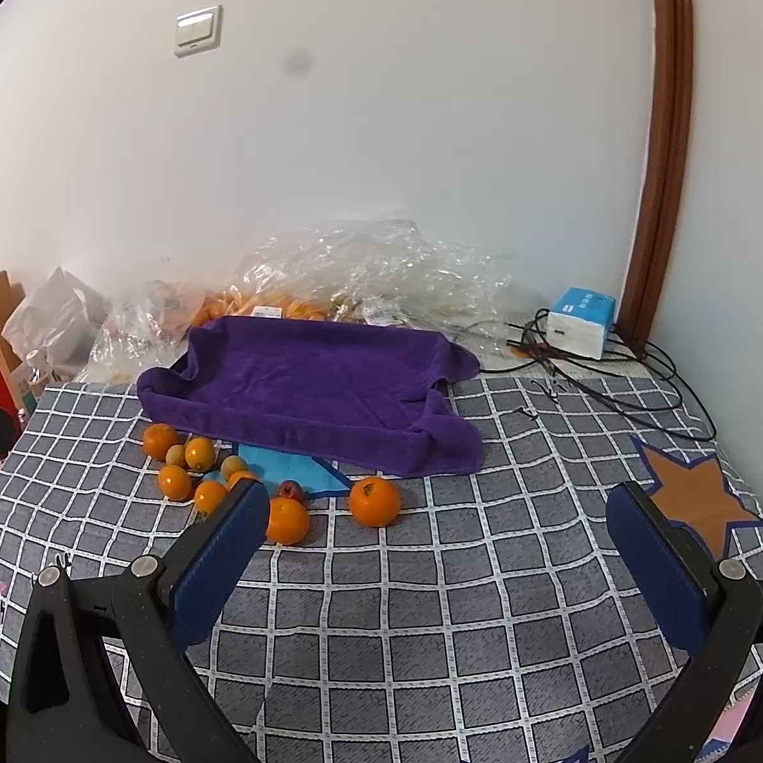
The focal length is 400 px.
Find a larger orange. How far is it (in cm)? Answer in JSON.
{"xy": [374, 500], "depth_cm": 29.5}
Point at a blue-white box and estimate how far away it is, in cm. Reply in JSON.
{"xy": [578, 327], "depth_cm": 54.8}
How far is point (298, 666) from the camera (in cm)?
19.4
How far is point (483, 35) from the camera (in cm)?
45.9
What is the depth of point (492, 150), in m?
0.56
